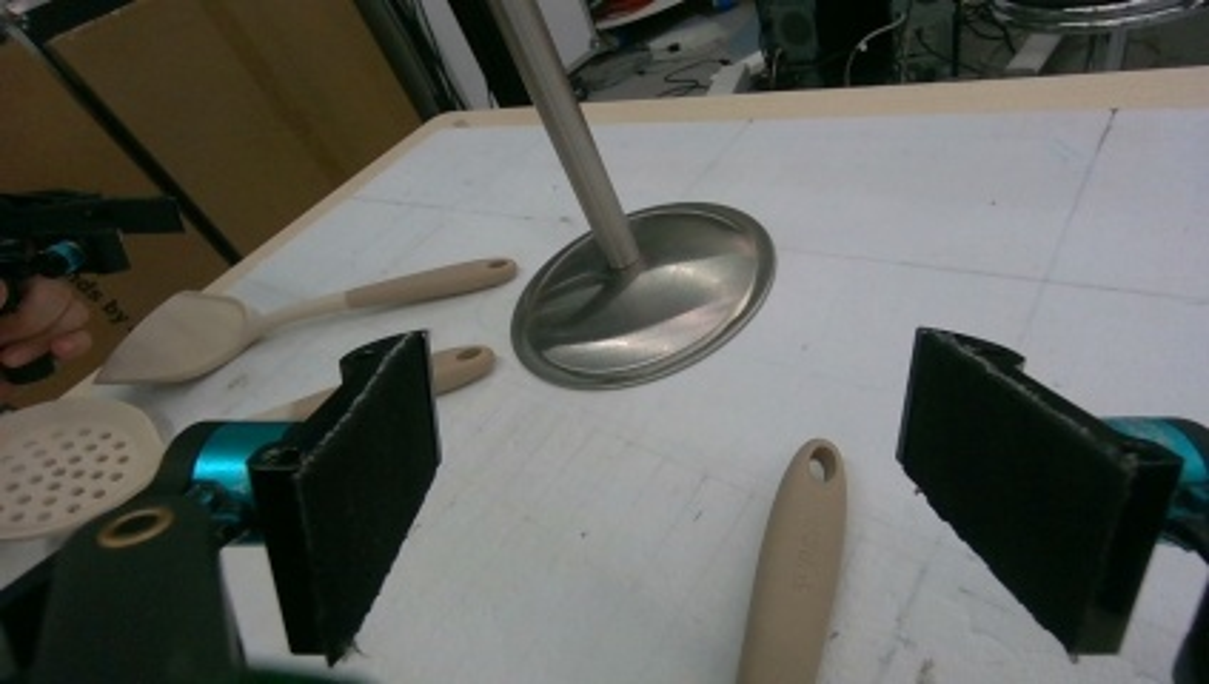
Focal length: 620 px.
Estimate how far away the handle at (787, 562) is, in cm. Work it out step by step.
True span ≈ 2.3 cm
Edges: (758, 557), (837, 571)
Apparent span = √((837 − 758)² + (571 − 557)²) = 80 px
Depth = focal length × true span / apparent span = 620 × 2.3 / 80 = 17.8 cm
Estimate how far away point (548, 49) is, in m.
0.25
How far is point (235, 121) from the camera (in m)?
1.77
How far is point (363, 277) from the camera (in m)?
0.47
